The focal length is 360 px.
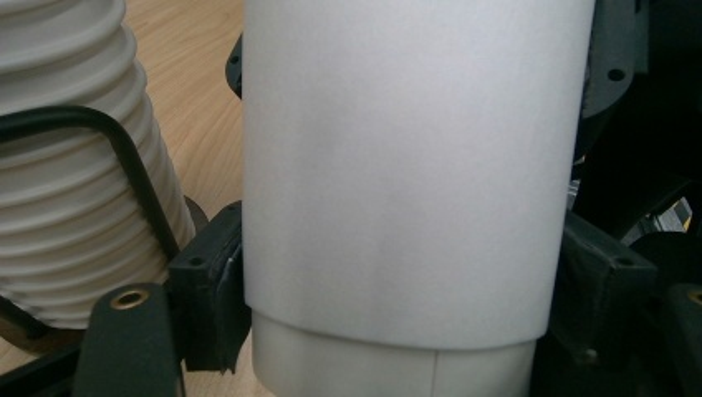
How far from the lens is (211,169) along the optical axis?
10.54 inches

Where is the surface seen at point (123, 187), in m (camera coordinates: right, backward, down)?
(-0.086, -0.134, -0.004)

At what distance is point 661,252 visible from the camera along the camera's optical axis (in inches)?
10.09

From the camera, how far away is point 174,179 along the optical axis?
174 mm

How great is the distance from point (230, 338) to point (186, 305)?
13mm

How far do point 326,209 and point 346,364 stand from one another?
1.11 inches

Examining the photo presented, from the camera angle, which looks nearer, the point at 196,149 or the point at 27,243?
the point at 27,243

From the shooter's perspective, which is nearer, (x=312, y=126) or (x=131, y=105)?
(x=312, y=126)

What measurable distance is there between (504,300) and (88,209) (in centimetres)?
13.7

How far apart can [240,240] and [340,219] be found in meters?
0.033

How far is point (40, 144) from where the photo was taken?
0.104m

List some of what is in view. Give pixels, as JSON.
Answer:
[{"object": "black cable", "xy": [125, 156]}]

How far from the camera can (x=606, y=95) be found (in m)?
0.081

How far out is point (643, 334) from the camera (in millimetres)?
64

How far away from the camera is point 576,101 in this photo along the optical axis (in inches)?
2.51

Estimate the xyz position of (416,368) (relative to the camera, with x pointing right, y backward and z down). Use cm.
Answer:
(1.1, -6.2, 2.9)

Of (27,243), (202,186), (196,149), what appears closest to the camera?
(27,243)

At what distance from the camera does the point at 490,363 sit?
0.208 ft
